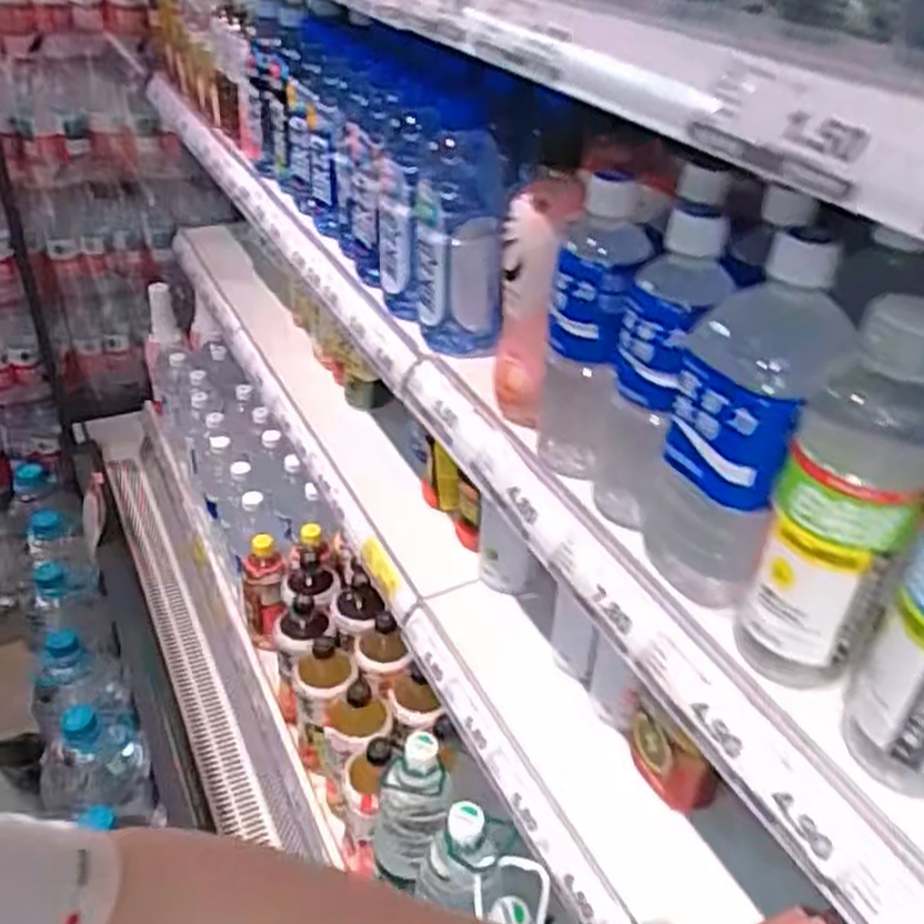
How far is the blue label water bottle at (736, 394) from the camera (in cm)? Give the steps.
Edges: (826, 230), (669, 583)
Actual size ≈ 20.9 cm
Size in pixels = √((826 - 669)² + (583 - 230)²) = 386 px
Focal length ≈ 850 px
Distance = focal length × actual size / size in pixels = 850 × 20.9 / 386 = 46.0 cm
